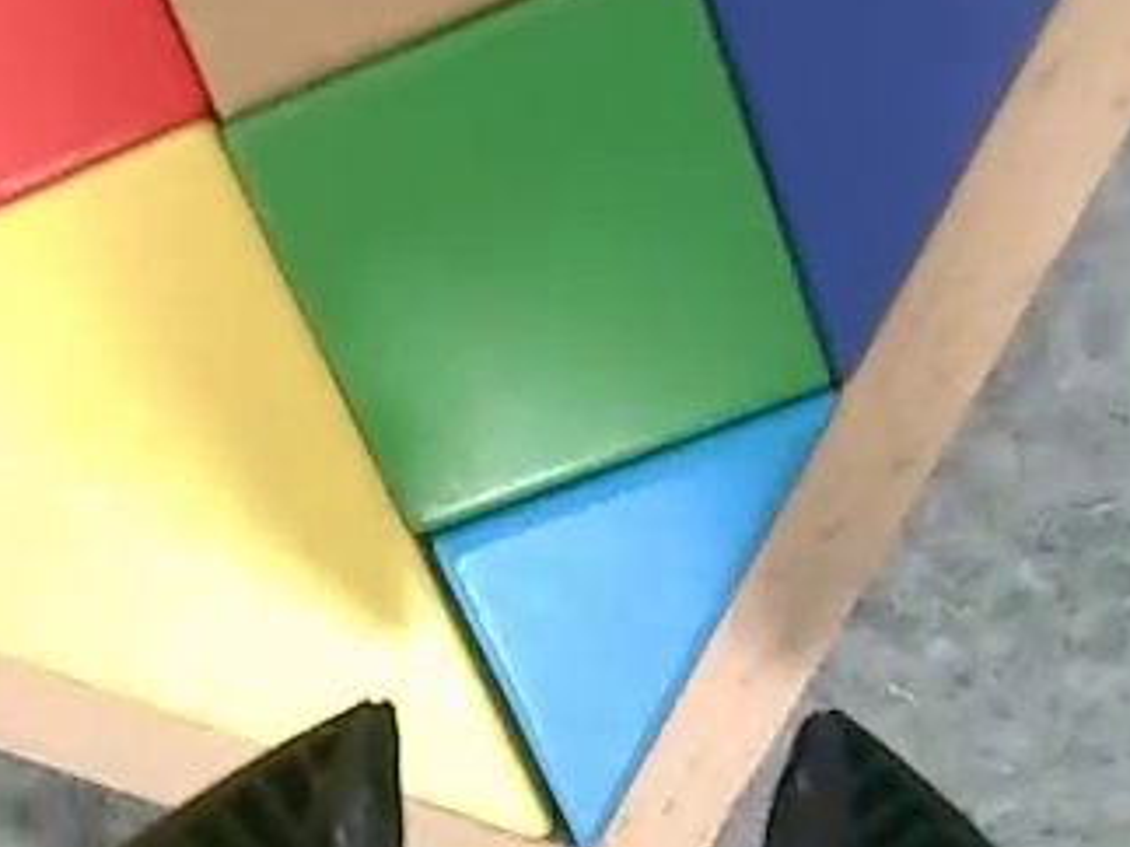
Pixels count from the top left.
Not the length, the width: how wide is the green square at pixel (519, 222)?
37 millimetres
How far away does the yellow triangle at pixel (54, 439) sit from the point where this was shot?
129 millimetres
depth from camera for the green square at pixel (519, 222)
121 millimetres
